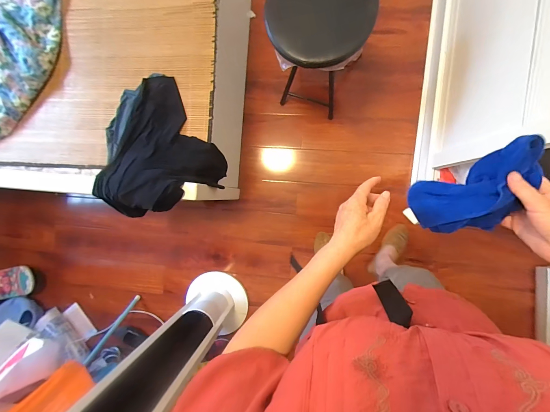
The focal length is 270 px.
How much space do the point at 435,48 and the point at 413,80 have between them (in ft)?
0.418

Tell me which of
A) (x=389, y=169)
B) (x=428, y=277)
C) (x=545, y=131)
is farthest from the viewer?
(x=389, y=169)

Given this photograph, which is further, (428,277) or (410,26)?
(410,26)

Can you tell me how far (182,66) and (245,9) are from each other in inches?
21.94

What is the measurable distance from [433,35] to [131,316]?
5.899 feet

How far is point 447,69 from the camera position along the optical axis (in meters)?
0.973

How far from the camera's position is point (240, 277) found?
1.284m

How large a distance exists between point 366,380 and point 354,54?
0.771 meters

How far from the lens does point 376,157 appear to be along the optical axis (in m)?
1.198

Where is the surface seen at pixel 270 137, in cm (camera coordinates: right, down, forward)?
(-2.1, -31.4, 123.8)

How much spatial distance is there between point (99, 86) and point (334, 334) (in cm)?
100.1

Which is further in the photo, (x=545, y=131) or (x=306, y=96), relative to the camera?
(x=306, y=96)

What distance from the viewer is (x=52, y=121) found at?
0.883 meters

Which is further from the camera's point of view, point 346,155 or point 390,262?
point 346,155

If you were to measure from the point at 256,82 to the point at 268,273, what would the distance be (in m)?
0.894

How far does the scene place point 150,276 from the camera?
1284 mm

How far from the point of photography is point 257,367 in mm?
316

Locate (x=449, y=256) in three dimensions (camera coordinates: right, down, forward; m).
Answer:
(0.720, 0.209, 1.116)

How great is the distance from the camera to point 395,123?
1.171m

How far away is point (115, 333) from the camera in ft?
4.222

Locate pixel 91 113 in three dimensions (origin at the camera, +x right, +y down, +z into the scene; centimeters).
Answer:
(-59.3, -30.0, 87.2)

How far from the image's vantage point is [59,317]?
138.7cm

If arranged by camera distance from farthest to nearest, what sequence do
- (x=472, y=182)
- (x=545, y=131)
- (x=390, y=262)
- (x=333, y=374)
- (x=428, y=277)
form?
(x=390, y=262) → (x=428, y=277) → (x=545, y=131) → (x=472, y=182) → (x=333, y=374)
